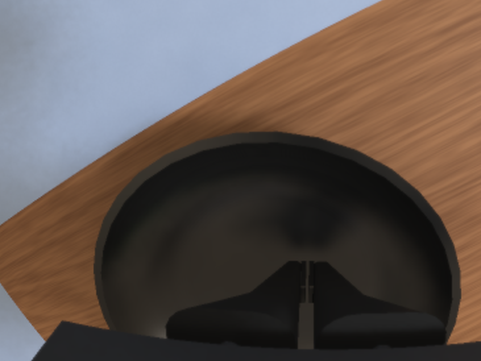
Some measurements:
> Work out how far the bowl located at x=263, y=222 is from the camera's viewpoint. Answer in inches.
approximately 6 in
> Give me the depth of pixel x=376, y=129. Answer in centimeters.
approximately 13 cm
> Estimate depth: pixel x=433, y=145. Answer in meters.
approximately 0.12 m
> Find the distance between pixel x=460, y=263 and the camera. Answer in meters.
approximately 0.14 m
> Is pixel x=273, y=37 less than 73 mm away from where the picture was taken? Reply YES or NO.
NO
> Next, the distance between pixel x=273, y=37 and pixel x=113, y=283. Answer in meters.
approximately 0.10 m
